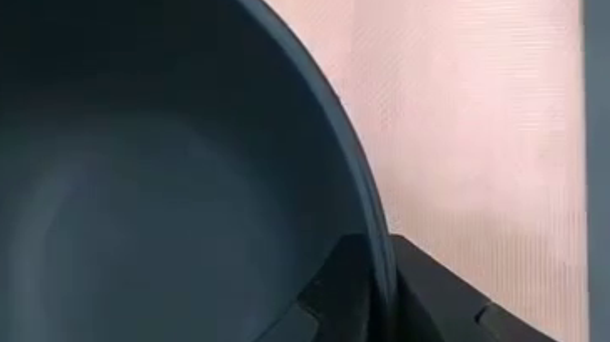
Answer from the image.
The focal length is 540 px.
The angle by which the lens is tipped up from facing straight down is 17 degrees.
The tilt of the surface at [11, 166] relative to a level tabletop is 35 degrees.
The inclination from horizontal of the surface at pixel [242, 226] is 11 degrees.
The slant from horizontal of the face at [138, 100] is 43 degrees.
